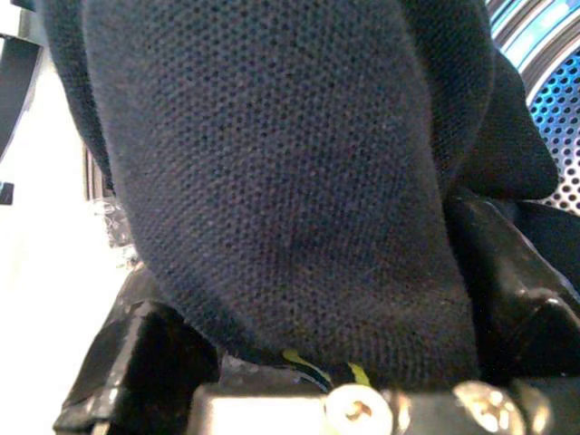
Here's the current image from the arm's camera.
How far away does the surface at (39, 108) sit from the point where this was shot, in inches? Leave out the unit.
9.8
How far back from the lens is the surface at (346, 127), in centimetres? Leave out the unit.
5.3
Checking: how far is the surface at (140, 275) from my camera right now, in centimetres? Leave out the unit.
6.4
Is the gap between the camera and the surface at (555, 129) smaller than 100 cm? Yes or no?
Yes.
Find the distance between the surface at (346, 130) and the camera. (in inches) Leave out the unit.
2.1
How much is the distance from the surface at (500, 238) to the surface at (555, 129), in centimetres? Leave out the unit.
53.5
